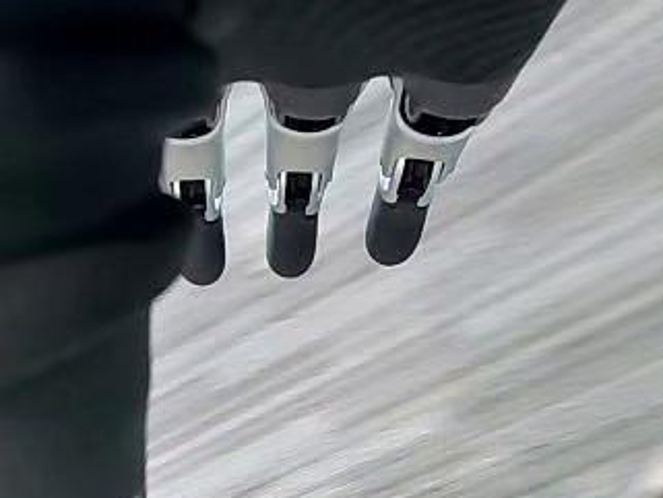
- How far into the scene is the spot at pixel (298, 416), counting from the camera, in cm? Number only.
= 57.4
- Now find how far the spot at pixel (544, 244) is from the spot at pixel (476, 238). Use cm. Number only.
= 5.5
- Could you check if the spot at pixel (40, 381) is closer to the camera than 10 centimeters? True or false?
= True
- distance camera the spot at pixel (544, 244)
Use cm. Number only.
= 56.3
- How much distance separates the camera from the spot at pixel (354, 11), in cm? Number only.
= 8.0
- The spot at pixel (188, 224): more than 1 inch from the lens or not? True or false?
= True
